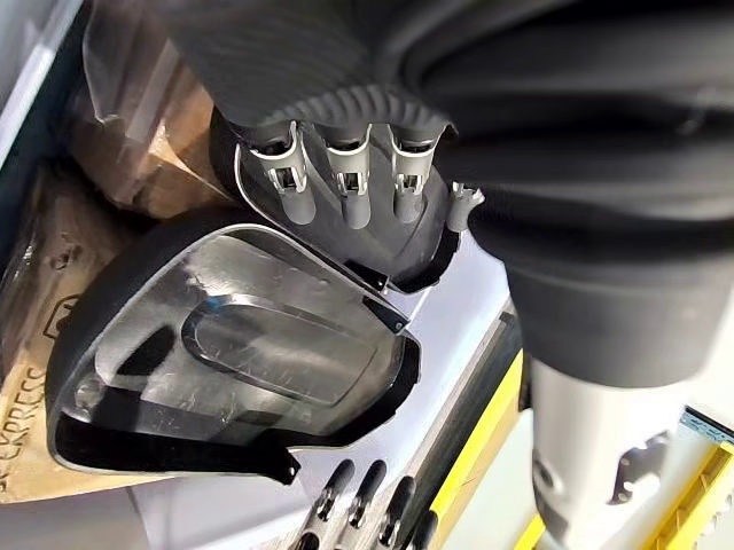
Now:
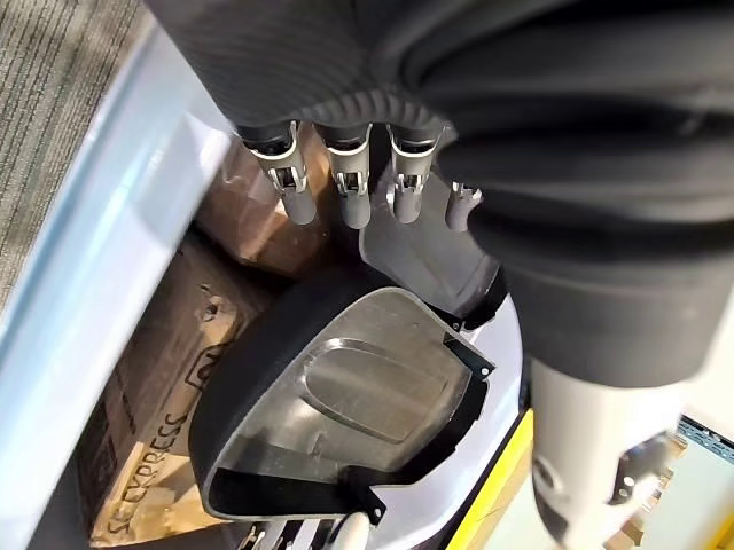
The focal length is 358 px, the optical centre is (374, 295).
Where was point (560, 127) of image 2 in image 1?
on the gripper
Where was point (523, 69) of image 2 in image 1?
on the gripper
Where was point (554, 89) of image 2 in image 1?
on the gripper
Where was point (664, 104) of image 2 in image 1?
on the gripper
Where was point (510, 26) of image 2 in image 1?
on the gripper
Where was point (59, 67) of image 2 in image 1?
out of view
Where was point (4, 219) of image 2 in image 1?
out of view
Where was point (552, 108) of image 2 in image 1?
on the gripper
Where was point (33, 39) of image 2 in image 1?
out of view
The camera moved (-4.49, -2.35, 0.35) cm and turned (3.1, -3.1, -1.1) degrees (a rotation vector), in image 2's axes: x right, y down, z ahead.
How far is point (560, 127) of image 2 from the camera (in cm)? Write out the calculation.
Same point in image 1: it moves with the camera, so can't triangulate
Depth by eye ≈ 4.8 cm
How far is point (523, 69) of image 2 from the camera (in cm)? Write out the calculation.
Same point in image 1: it moves with the camera, so can't triangulate
Depth by eye ≈ 4.6 cm
